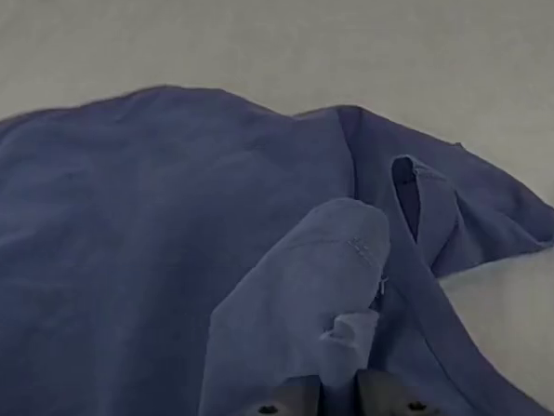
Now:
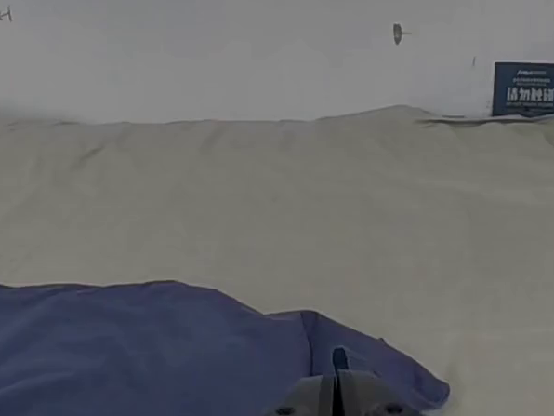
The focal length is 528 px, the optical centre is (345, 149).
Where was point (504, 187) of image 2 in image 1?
out of view
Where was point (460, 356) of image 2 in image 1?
out of view
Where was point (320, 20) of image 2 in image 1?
out of view
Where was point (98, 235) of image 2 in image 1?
[79, 45]
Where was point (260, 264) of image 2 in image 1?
[282, 51]
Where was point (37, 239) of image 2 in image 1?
[10, 64]
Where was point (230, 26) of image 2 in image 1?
out of view
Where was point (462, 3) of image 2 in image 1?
out of view
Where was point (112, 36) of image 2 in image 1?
out of view
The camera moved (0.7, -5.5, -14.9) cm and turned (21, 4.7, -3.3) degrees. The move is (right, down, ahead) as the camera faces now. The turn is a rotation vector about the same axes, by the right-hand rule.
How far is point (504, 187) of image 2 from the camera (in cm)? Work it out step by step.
In image 1: out of view, so can't triangulate
Estimated depth ≈ 75.0 cm
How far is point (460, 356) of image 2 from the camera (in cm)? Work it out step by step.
In image 1: out of view, so can't triangulate
Estimated depth ≈ 43.4 cm
